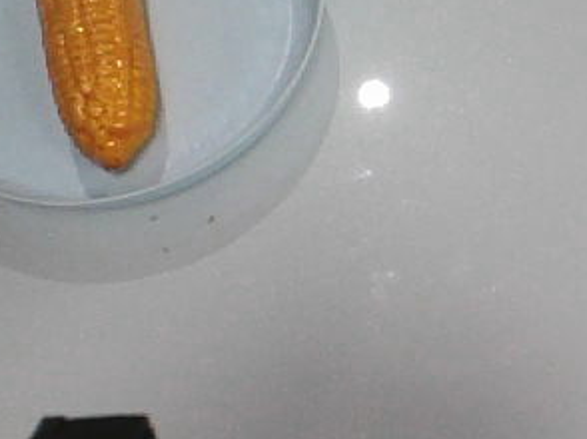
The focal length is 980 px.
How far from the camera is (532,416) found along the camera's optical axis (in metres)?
0.338

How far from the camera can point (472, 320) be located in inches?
14.01

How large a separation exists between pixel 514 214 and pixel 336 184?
0.071 m

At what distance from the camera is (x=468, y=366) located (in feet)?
1.145

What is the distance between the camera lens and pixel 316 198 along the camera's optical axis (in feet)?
1.276

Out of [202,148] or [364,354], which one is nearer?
[364,354]

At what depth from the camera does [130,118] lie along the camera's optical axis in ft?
1.264

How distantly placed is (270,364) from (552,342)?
103mm

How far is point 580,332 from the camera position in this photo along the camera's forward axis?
1.139 feet

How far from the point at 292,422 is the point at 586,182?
0.144m

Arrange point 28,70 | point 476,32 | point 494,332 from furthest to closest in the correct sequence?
point 28,70 > point 476,32 > point 494,332

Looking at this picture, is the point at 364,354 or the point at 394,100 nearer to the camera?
the point at 364,354

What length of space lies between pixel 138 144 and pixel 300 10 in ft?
0.312

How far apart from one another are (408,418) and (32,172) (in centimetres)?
18.4

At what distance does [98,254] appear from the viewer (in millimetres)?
394

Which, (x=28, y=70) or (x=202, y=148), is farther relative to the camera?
(x=28, y=70)

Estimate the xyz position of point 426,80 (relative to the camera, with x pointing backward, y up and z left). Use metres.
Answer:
(-0.404, 0.058, -0.055)

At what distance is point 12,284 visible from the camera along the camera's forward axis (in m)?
0.395

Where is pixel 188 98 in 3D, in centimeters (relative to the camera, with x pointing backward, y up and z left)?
(-41.8, 5.1, 4.4)

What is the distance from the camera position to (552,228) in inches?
14.42

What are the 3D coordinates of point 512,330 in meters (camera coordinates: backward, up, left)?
(-0.352, -0.040, -0.079)

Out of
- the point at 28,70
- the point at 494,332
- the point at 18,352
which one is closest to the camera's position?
the point at 494,332

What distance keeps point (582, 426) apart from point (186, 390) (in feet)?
0.466
